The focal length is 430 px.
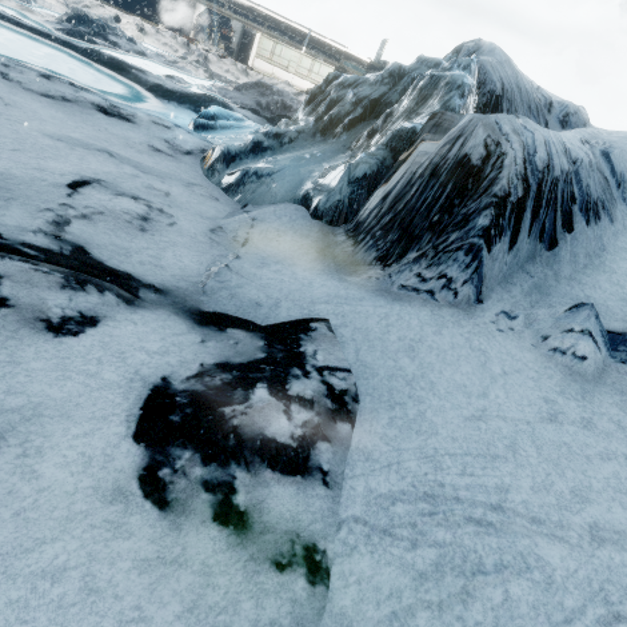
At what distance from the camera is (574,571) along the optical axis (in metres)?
2.83

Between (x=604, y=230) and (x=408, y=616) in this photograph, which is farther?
(x=604, y=230)

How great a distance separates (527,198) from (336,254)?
2.91 meters

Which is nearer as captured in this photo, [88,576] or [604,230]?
[88,576]

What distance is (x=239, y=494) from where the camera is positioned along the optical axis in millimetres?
2933

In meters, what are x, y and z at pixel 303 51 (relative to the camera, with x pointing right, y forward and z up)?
(-0.96, 37.76, 22.88)

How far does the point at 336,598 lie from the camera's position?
2631 mm

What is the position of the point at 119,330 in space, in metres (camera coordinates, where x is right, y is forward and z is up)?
(-1.80, 3.87, -0.16)

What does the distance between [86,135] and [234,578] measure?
385 inches

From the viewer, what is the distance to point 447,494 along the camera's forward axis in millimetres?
3286

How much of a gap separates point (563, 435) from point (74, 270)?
4954 mm

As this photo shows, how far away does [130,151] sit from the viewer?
31.2 feet

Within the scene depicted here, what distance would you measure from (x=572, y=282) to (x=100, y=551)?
6.25 metres

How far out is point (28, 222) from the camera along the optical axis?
4.93m

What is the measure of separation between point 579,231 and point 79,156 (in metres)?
8.57

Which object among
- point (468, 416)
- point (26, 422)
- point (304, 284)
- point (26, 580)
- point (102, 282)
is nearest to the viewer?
point (26, 580)

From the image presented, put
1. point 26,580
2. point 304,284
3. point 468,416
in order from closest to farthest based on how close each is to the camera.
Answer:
1. point 26,580
2. point 468,416
3. point 304,284

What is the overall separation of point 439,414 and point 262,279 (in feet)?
10.0

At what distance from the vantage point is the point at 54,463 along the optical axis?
2661mm

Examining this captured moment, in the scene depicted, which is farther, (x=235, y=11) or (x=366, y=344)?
(x=235, y=11)

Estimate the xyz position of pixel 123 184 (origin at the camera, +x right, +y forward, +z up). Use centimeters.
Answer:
(-337, 744, 227)

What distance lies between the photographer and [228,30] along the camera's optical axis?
1719 inches

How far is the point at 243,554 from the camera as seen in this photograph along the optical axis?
2.65 metres
